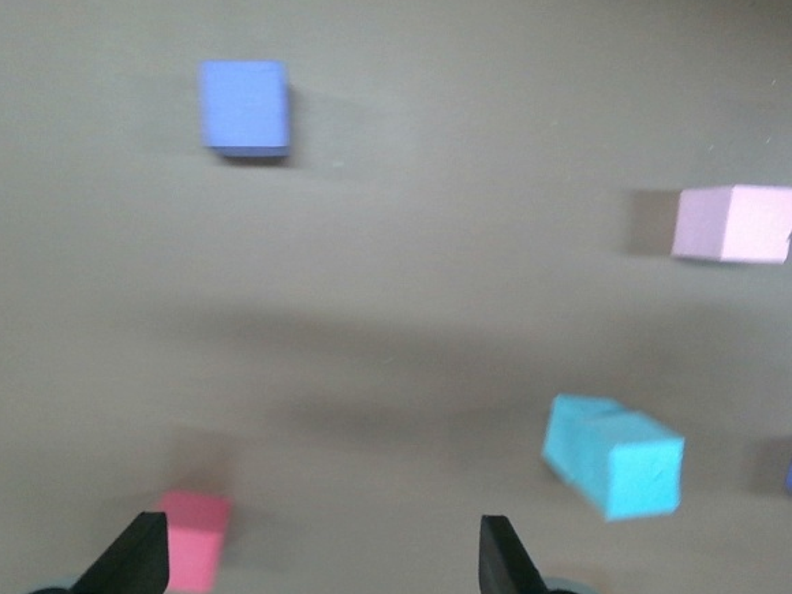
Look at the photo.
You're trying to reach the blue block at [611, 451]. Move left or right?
right
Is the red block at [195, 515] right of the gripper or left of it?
left
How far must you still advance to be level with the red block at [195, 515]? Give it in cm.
29.3 cm
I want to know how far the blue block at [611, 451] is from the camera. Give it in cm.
40.8 cm
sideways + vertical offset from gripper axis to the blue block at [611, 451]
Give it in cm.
20.5 cm right and 5.6 cm down
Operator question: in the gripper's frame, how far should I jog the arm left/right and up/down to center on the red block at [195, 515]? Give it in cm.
13.5 cm left and 13.1 cm down
